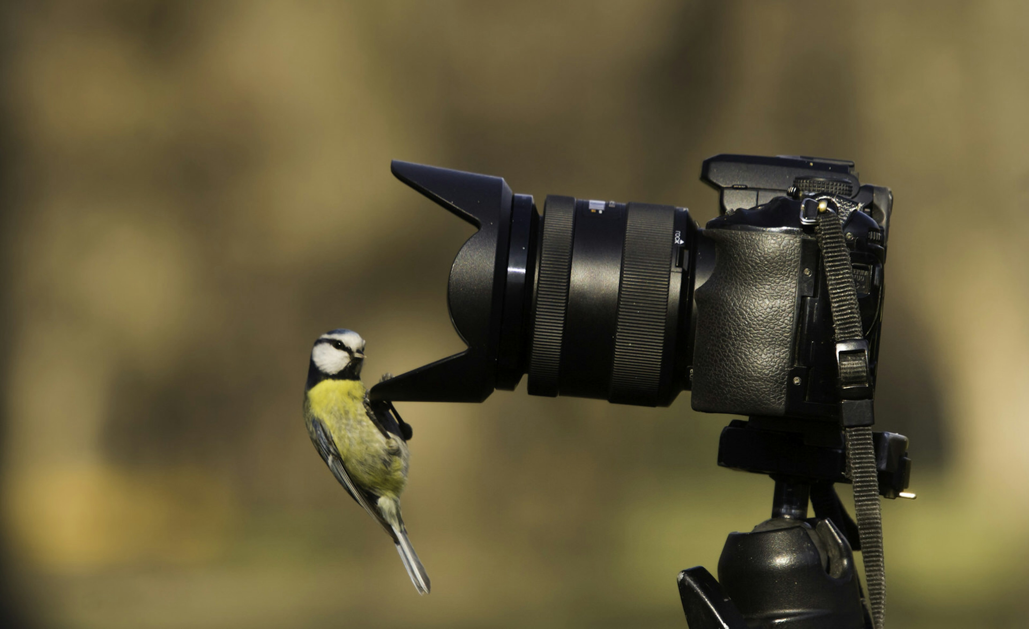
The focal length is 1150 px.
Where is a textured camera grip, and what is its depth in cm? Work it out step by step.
Pixel: (747, 323)
Opposite edges: (735, 412), (759, 231)
Size in the image = √((759 − 735)² + (412 − 231)²) = 183 px
Actual size ≈ 7.1 cm
Distance = focal length × actual size / size in the image = 1150 × 7.1 / 183 = 44.6 cm
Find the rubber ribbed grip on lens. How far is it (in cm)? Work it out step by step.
Pixel: (642, 304)
Opposite edges: (634, 402), (652, 205)
Size in the image = √((652 − 634)² + (402 − 205)²) = 198 px
Actual size ≈ 8.1 cm
Distance = focal length × actual size / size in the image = 1150 × 8.1 / 198 = 47.0 cm
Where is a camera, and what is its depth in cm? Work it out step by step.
Pixel: (656, 290)
Opposite edges: (450, 303), (882, 278)
Size in the image = √((882 − 450)² + (303 − 278)²) = 433 px
Actual size ≈ 17.6 cm
Distance = focal length × actual size / size in the image = 1150 × 17.6 / 433 = 46.7 cm
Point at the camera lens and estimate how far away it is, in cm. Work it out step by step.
Pixel: (558, 298)
Opposite edges: (450, 285), (690, 310)
Size in the image = √((690 − 450)² + (310 − 285)²) = 241 px
Actual size ≈ 9.9 cm
Distance = focal length × actual size / size in the image = 1150 × 9.9 / 241 = 47.2 cm
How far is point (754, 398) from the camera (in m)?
0.45
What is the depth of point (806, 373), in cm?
44.2
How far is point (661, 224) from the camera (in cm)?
47.4
